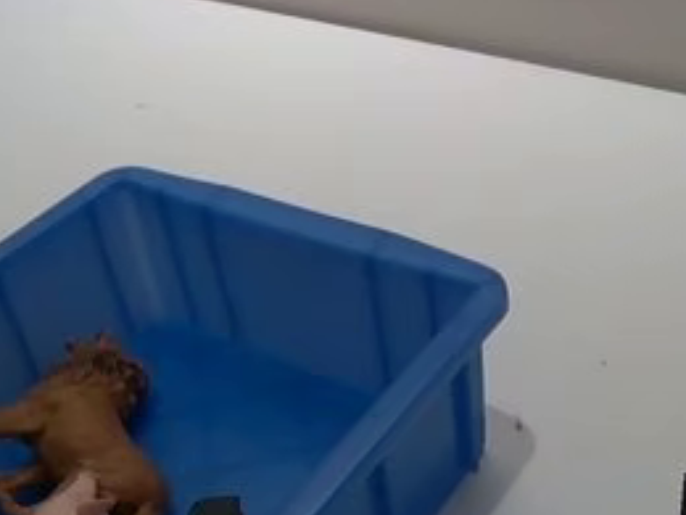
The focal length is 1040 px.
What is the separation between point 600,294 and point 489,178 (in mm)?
104

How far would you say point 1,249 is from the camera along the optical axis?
1.253 feet

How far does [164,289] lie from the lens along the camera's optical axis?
43.1cm

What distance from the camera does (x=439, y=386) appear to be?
30.4 centimetres

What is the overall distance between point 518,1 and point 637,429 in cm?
30.8

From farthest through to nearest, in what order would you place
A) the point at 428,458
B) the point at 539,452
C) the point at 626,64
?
the point at 626,64
the point at 539,452
the point at 428,458

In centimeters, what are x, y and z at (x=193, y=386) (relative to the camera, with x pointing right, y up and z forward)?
(-5.7, -5.0, 41.1)

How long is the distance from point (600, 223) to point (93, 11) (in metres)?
0.425

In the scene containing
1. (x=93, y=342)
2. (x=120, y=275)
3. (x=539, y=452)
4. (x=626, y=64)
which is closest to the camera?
(x=539, y=452)

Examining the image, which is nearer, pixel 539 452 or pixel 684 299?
pixel 539 452

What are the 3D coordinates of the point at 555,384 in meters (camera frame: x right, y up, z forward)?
(0.081, -0.048, 0.392)

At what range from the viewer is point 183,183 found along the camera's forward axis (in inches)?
15.87

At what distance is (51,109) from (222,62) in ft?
0.346

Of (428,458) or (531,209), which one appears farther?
(531,209)

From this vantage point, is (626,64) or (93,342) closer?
(93,342)

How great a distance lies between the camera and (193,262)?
41.4cm

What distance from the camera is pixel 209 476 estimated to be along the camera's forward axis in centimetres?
37.3

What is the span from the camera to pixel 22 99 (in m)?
0.649

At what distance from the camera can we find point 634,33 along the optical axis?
56.0 centimetres

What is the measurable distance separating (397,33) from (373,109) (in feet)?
0.327

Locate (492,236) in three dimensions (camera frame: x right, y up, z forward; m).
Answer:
(0.069, 0.010, 0.474)

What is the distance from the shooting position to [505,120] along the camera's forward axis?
550 mm

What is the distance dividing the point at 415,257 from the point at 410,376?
57mm
